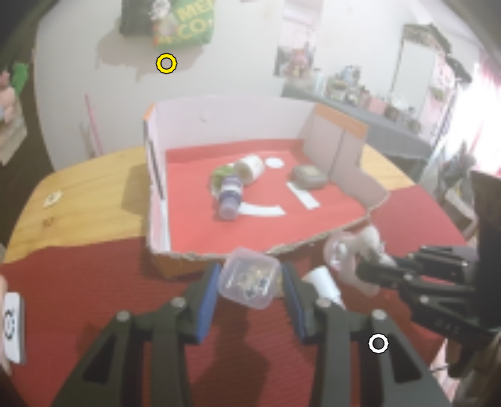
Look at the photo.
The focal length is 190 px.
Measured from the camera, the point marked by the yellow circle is seven hundred ninety-one millimetres away.
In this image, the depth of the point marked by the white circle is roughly forty-eight millimetres.
